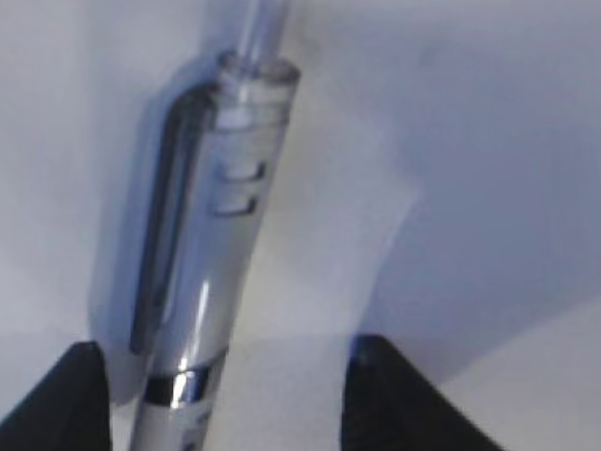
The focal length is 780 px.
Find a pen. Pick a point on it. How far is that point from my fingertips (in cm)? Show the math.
Where the fingertips would meet: pixel (221, 361), depth ≈ 12.1 cm
Pen: pixel (223, 132), depth ≈ 9.9 cm
Forward = object depth - fingertip depth = 9.9 - 12.1 = -2.2 cm
Right of the fingertips ≈ 0.0 cm
Down from the fingertips ≈ -3.4 cm
Total distance = √(forward² + right² + down²) = √((-2.2)² + 0.0² + (-3.4)²) = 4.0 cm
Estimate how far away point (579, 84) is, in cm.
9.8
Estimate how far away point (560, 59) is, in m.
0.097
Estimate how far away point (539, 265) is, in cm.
10.9
